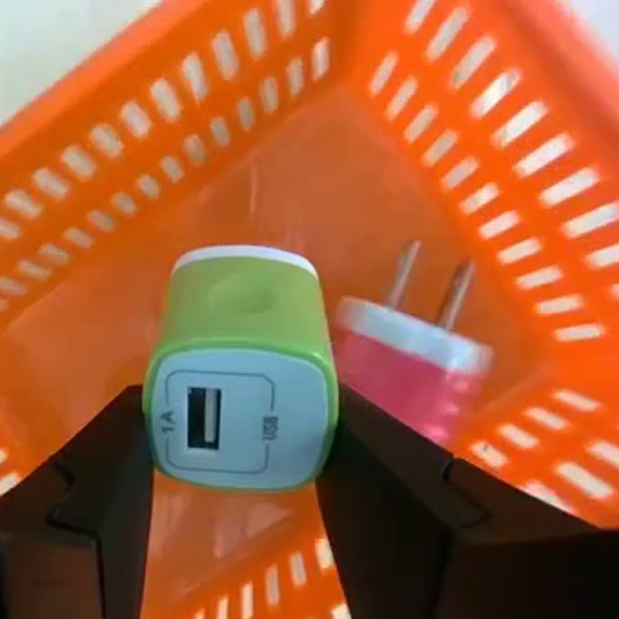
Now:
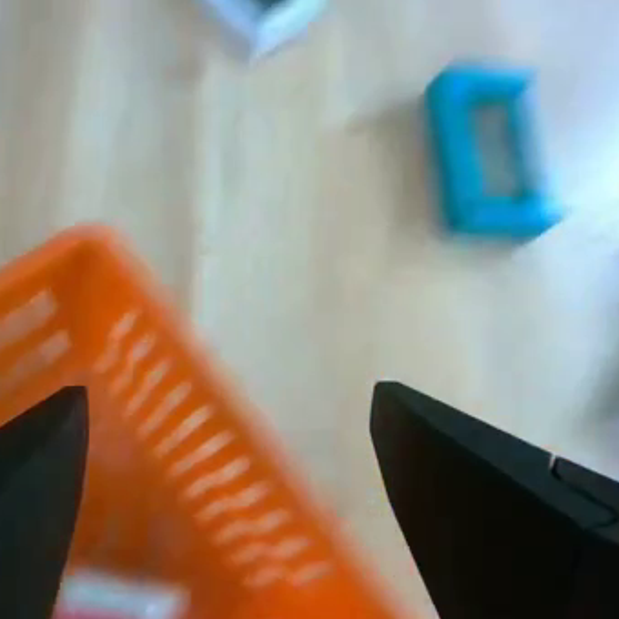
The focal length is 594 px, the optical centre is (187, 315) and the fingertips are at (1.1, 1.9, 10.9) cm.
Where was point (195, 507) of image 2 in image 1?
[496, 247]
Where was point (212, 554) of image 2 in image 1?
[512, 304]
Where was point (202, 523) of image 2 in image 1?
[504, 267]
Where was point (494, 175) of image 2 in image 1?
out of view
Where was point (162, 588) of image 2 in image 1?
[463, 340]
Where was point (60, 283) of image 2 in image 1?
out of view
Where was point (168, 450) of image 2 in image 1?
[463, 178]
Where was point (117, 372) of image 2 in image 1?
[402, 79]
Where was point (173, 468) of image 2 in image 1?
[470, 201]
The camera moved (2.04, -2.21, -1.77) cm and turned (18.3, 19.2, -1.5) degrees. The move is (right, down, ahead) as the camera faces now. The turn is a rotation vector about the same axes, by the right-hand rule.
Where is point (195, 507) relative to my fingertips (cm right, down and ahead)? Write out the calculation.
In image 1: (496, 247)
Lens distortion: small
With the camera's turn undone = (496, 247) rotated by (-18.3, -19.2, 1.5) degrees = (274, 443)
Disparity in x = 274 - 195 = 79 px
Pixels from centre = 274 - 187 = 87 px
Depth = (focal length · move right - pixels from centre · move ahead) / disparity = (594 · 2.04 - 87 · (-1.77)) / 79 = (1211.76 - (-153.99)) / 79 = 1365.75 / 79 = 17.3 cm
Right of the camera = (x - centre x) · depth / focal length = (195 - 187) · 17.3 / 594 = 0.2 cm
Down from the camera = (y - centre y) · depth / focal length = (507 - 315) · 17.3 / 594 = 5.6 cm
From the fingertips = (right, down, depth) - fingertips = (0.2, 5.6, 17.3) - (1.1, 1.9, 10.9) = (-0.9, 3.7, 6.4) cm
Between the fingers? no
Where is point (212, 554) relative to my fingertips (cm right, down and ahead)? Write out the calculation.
In image 1: (512, 304)
Lens distortion: small
With the camera's turn undone = (512, 304) rotated by (-18.3, -19.2, 1.5) degrees = (291, 497)
Disparity in x = 291 - 212 = 79 px
Pixels from centre = 291 - 187 = 104 px
Depth = (focal length · move right - pixels from centre · move ahead) / disparity = (594 · 2.04 - 104 · (-1.77)) / 79 = (1211.76 - (-184.08)) / 79 = 1395.84 / 79 = 17.7 cm
Right of the camera = (x - centre x) · depth / focal length = (212 - 187) · 17.7 / 594 = 0.7 cm
Down from the camera = (y - centre y) · depth / focal length = (554 - 315) · 17.7 / 594 = 7.1 cm
From the fingertips = (right, down, depth) - fingertips = (0.7, 7.1, 17.7) - (1.1, 1.9, 10.9) = (-0.4, 5.2, 6.8) cm
Between the fingers? no
